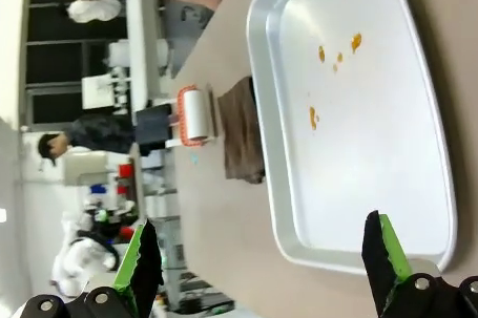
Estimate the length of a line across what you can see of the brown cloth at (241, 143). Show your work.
Physical span ≈ 16.2 cm
Opposite edges: (234, 86), (246, 180)
Apparent span = √((246 − 234)² + (180 − 86)²) = 95 px
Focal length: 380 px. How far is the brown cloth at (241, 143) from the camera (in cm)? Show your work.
Distance = focal length × physical span ÷ apparent span = 380 × 16.2 ÷ 95 = 64.8 cm
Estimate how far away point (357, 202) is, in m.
0.354
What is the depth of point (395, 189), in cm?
29.8
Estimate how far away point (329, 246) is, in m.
0.399
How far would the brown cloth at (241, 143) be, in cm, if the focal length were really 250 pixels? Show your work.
Distance = focal length × physical span ÷ apparent span = 250 × 16.2 ÷ 95 = 42.6 cm
